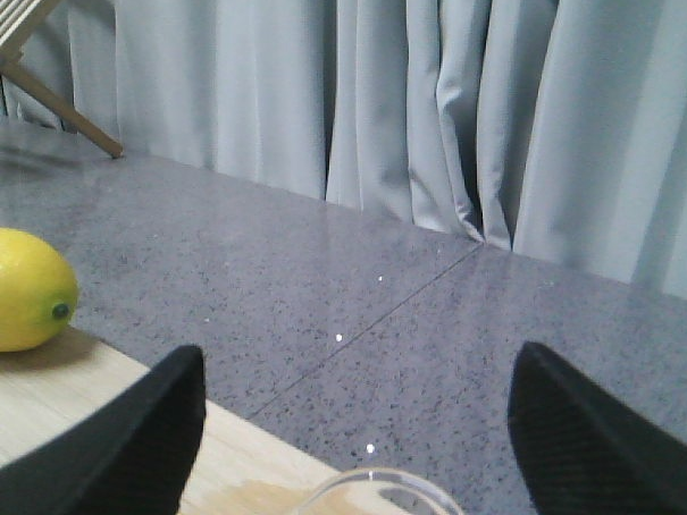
(1) Approach-axis distance from fingertips to the yellow lemon near <30, 287>, please.
1: 252 mm
2: 155 mm
Solution: 2
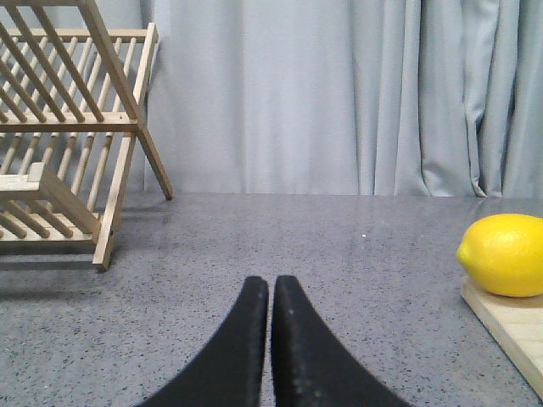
(2) Approach-axis distance from fingertips to the lemon near <504, 255>, please.
1: 354 mm
2: 175 mm
Solution: 2
